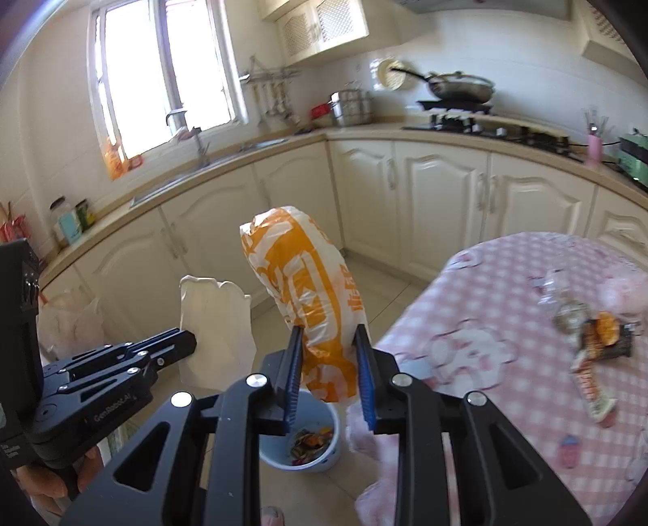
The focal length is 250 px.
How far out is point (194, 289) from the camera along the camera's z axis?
0.179 m

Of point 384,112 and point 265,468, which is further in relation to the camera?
point 384,112

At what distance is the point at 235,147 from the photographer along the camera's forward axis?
138.5 centimetres

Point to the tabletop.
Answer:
(506, 324)

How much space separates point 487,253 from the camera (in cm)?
29.5

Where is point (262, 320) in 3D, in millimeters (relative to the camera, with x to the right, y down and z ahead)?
(-340, 261, 1279)

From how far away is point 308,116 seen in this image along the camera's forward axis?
1.630 meters

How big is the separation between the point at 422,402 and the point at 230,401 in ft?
0.187

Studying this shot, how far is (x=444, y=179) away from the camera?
836mm

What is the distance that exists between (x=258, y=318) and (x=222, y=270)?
35.7 cm

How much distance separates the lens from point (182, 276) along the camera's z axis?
92.9 cm

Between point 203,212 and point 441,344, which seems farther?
point 203,212

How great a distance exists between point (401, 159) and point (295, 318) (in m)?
0.998

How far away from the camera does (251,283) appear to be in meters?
1.197

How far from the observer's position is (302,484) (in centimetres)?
60.3

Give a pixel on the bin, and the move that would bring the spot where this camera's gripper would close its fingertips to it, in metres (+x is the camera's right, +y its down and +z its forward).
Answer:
(300, 441), offset (-0.093, 0.552, 0.584)

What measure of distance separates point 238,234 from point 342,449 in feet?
3.130

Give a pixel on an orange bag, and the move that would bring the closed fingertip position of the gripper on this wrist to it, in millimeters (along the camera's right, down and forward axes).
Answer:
(308, 291), offset (-10, -27, -14)

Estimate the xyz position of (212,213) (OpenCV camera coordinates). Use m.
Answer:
(-0.470, -0.236, 0.927)

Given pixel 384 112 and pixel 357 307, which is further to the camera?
pixel 384 112
